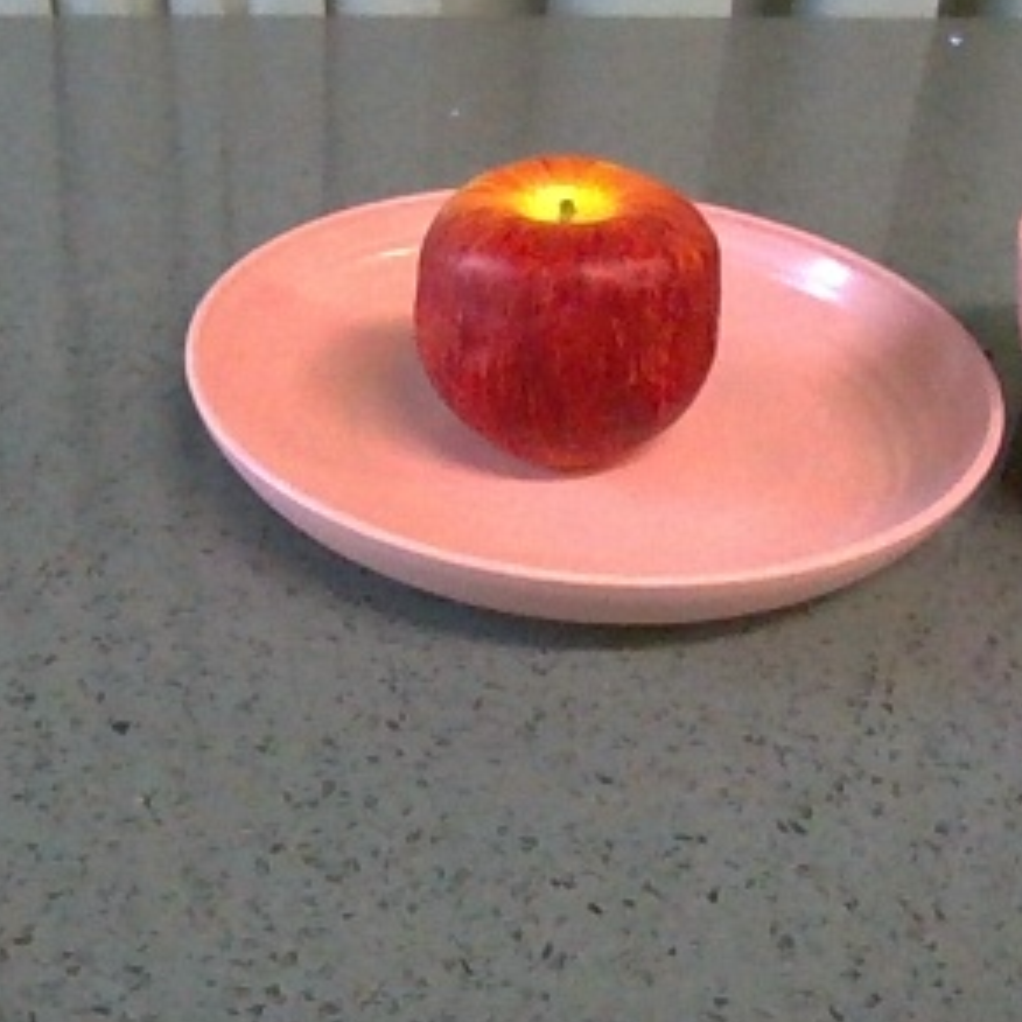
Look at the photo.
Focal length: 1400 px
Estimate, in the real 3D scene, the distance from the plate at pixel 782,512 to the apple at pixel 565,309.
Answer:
roughly 7cm
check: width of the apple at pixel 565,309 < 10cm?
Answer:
yes
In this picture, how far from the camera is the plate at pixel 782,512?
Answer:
I'd say 32cm.
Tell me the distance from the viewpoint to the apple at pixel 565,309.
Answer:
That's 30cm.
